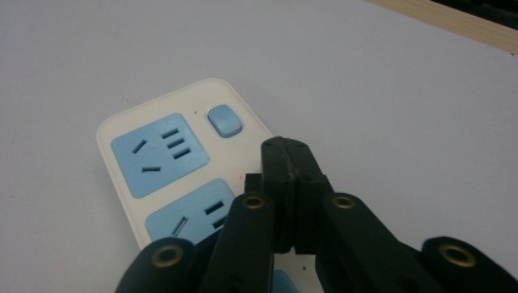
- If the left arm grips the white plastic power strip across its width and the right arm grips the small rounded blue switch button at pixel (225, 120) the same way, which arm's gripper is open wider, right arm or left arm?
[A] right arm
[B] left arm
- B
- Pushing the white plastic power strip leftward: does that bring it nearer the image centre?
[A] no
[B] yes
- A
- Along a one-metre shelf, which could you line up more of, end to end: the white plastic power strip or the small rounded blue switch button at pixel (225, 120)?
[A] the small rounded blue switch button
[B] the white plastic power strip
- A
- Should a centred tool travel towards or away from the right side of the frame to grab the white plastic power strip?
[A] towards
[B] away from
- B
